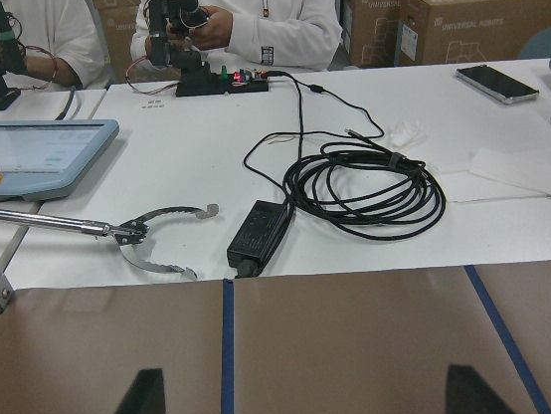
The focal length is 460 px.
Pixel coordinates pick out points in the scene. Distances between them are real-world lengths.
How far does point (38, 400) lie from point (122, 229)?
270 mm

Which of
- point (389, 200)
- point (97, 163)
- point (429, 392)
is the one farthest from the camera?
point (97, 163)

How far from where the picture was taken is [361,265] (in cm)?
57.0

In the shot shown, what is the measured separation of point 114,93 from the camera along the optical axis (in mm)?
1001

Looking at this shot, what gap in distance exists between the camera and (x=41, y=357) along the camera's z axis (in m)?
0.394

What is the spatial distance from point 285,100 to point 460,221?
45.2 cm

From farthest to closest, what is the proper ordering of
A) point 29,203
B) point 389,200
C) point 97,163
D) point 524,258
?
point 97,163 → point 29,203 → point 389,200 → point 524,258

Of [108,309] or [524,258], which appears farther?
[524,258]

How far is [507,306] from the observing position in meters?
0.420

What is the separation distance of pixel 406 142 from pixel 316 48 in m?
0.528

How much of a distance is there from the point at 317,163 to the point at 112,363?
0.453m

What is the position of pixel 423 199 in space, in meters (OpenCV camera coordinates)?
(0.207, -0.010, 0.651)

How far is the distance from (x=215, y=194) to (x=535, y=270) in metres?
0.429

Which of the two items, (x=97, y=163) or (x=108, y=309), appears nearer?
(x=108, y=309)

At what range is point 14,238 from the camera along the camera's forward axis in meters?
0.633

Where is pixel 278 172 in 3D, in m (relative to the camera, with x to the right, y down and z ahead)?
(0.005, -0.054, 0.735)

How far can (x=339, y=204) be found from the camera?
639mm

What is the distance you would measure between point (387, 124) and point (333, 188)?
22.2cm

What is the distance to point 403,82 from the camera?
980 millimetres

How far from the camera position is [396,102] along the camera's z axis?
0.906 meters

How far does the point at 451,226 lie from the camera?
0.618 metres

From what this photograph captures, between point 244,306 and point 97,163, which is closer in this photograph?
point 244,306

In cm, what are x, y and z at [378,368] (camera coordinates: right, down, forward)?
(8.4, 13.1, 37.6)
